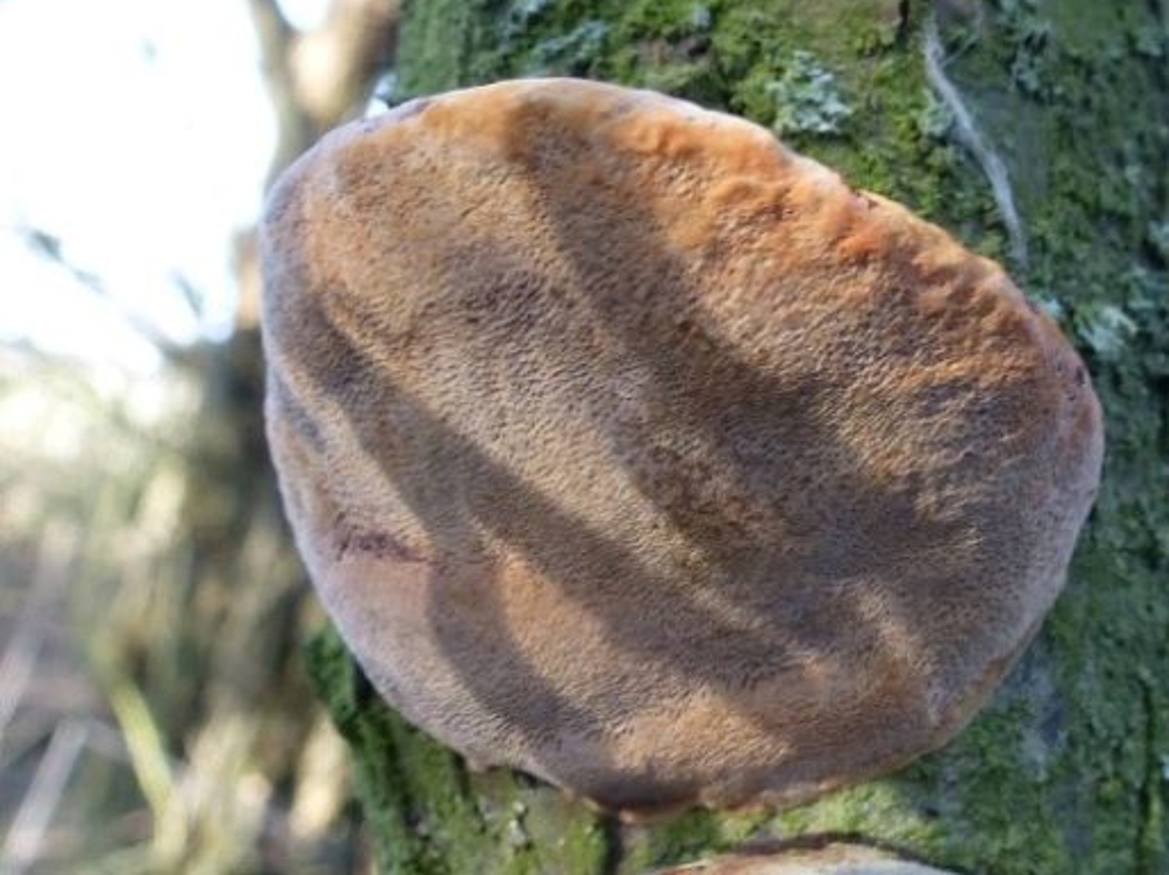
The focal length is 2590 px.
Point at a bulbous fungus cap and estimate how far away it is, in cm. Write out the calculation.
Position in the image: (660, 444)
Edge pixels: (262, 255), (1038, 619)
Size in the image = √((1038 - 262)² + (619 - 255)²) = 857 px
Physical size ≈ 7.5 cm
Distance = focal length · physical size / size in the image = 2590 · 7.5 / 857 = 22.7 cm
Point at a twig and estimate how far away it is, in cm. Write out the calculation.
Position in the image: (974, 142)
Edge pixels: (924, 32), (1029, 260)
Size in the image = √((1029 - 924)² + (260 - 32)²) = 251 px
Physical size ≈ 2.6 cm
Distance = focal length · physical size / size in the image = 2590 · 2.6 / 251 = 26.8 cm
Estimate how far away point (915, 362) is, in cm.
21.7
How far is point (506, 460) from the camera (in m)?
0.233
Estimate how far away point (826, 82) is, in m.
0.261
